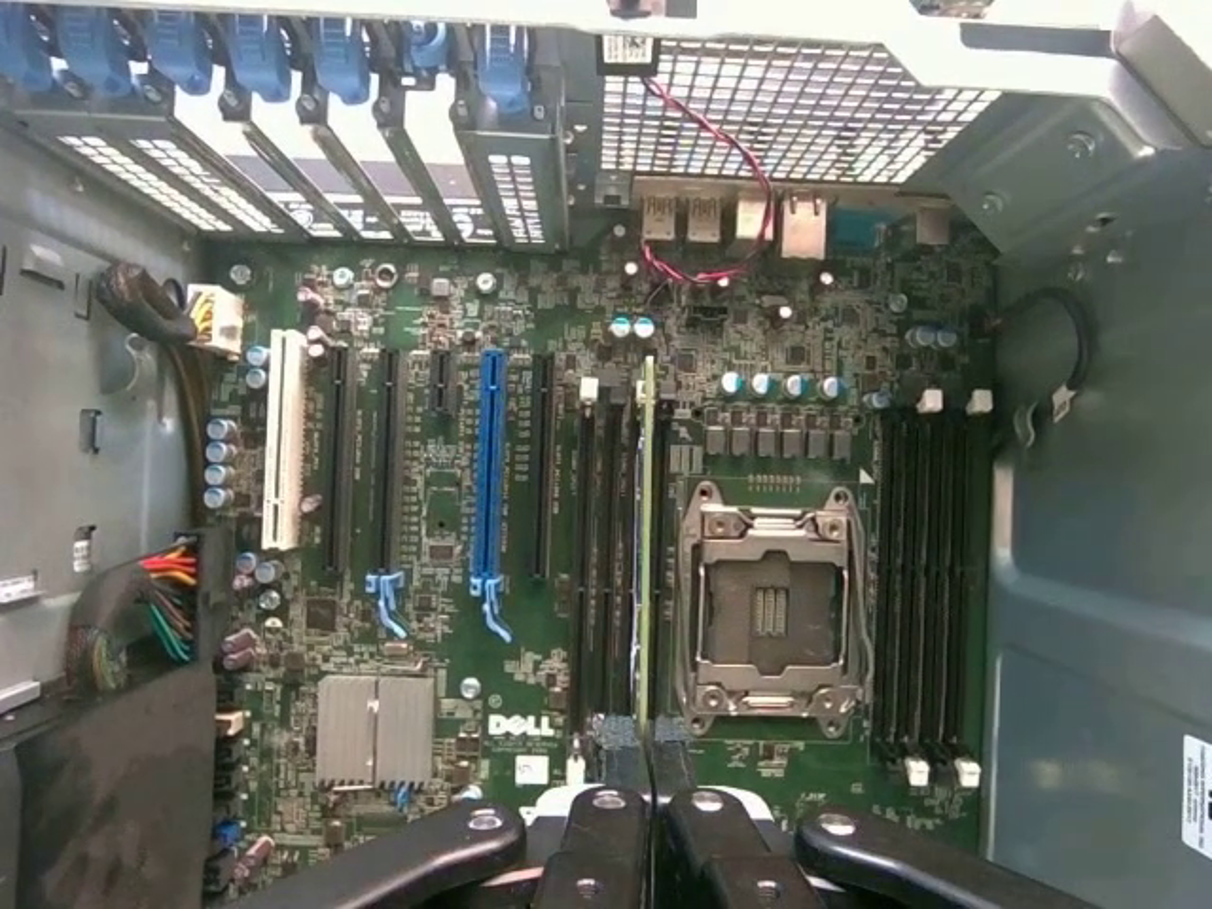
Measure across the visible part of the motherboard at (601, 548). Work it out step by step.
True size: about 30.2 cm
Edge pixels: (239, 557), (981, 540)
Size in the image = sqrt((981 - 239)^2 + (557 - 540)^2) = 742 px
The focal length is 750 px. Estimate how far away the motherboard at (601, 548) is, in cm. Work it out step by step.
Depth = focal length * true size / size in the image = 750 * 30.2 / 742 = 30.5 cm
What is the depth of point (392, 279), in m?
0.304
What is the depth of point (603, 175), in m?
0.273
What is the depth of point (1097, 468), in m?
0.250
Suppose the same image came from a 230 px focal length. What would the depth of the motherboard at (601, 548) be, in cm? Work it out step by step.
Depth = focal length * true size / size in the image = 230 * 30.2 / 742 = 9.4 cm
